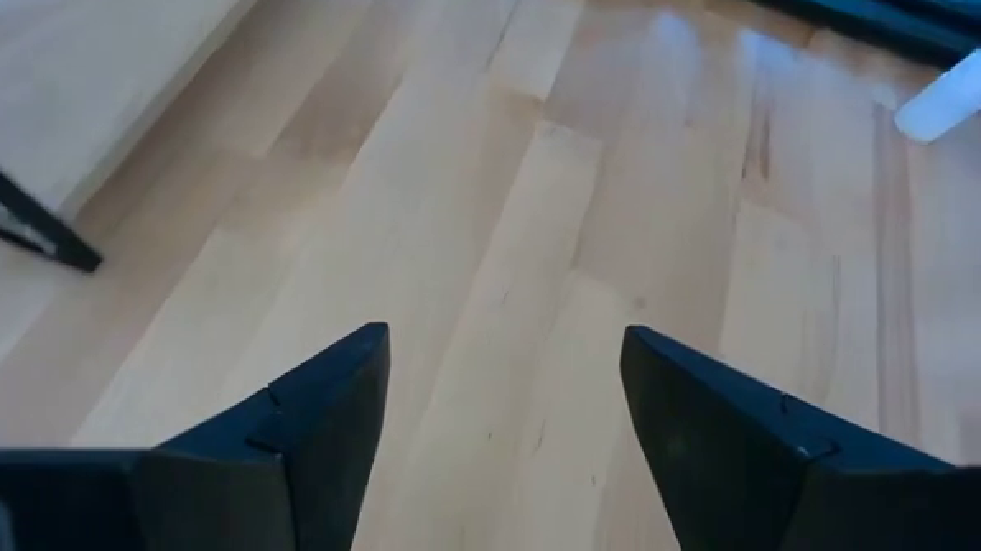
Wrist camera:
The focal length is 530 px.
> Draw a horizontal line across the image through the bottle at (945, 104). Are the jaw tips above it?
No.
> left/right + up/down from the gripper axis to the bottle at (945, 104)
Right: 0.327 meters, then up: 0.032 meters.
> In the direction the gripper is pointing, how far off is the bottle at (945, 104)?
0.286 meters.
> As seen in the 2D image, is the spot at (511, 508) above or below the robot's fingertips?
Below.
